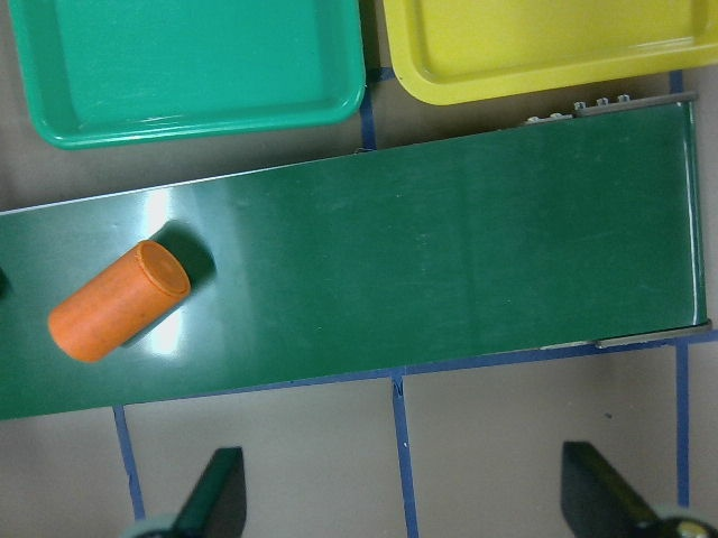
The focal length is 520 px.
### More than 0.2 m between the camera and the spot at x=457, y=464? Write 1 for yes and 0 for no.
1

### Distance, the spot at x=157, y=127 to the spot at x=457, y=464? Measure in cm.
36.7 cm

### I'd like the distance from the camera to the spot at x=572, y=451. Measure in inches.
5.4 in

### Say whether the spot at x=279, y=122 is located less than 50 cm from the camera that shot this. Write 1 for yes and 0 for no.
1

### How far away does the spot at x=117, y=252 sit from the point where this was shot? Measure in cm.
36.1 cm

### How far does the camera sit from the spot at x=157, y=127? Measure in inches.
15.3 in

